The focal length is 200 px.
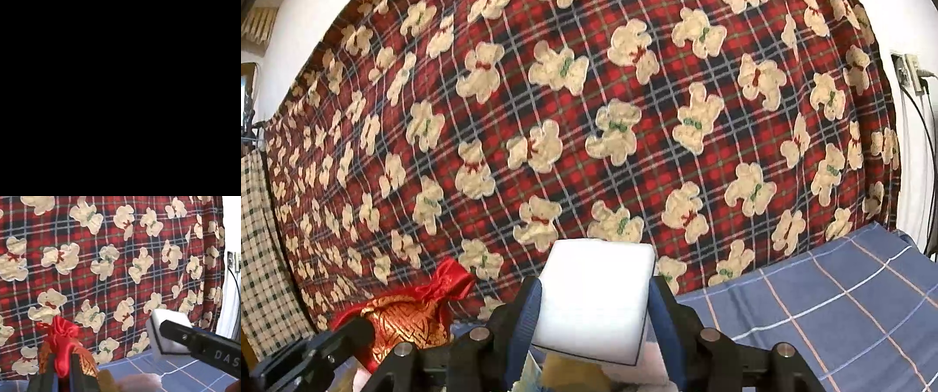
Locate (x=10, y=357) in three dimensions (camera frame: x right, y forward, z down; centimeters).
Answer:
(-20.6, 31.5, 12.3)

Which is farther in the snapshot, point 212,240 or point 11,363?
point 212,240

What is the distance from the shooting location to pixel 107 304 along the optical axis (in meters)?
0.431

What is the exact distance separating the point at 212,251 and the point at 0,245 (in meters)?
0.618

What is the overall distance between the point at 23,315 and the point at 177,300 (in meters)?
0.425

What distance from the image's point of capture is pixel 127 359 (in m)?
0.475

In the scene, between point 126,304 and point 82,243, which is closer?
point 82,243

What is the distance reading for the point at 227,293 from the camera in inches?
30.22

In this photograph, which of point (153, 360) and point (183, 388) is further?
point (153, 360)

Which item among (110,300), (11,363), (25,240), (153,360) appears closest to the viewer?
(25,240)

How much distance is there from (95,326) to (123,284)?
114 mm

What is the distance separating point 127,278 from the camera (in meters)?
0.451

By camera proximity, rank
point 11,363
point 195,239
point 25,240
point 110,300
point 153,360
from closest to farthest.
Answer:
point 25,240
point 11,363
point 110,300
point 153,360
point 195,239

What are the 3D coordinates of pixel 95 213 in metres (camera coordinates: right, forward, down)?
(-0.043, 0.367, -0.162)

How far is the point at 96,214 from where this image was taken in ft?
1.212

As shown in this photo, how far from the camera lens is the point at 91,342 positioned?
42.6 cm

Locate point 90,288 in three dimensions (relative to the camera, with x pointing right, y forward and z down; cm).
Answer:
(-6.1, 38.7, -1.2)

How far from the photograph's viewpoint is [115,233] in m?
0.396

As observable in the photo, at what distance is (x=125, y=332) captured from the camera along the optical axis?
47.7 cm

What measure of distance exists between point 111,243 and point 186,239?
0.816 ft

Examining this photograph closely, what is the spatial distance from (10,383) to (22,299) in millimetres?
178

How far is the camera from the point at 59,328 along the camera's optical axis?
182 millimetres

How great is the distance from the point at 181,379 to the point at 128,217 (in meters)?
0.371
